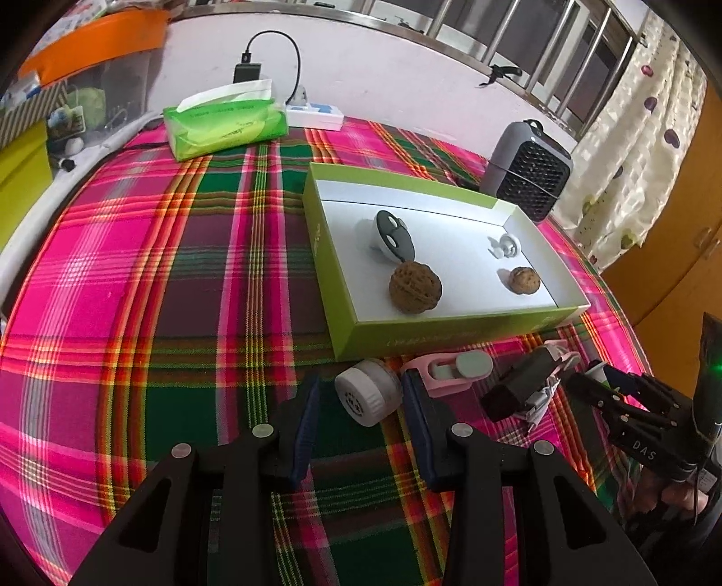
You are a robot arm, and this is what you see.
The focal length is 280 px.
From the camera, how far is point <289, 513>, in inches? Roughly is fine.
3 inches
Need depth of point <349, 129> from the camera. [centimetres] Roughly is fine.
38 centimetres
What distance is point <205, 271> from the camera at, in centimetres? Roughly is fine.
15 centimetres
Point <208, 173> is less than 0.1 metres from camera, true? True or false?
false
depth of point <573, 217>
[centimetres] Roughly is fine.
62 centimetres
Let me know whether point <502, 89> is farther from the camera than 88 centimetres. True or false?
false
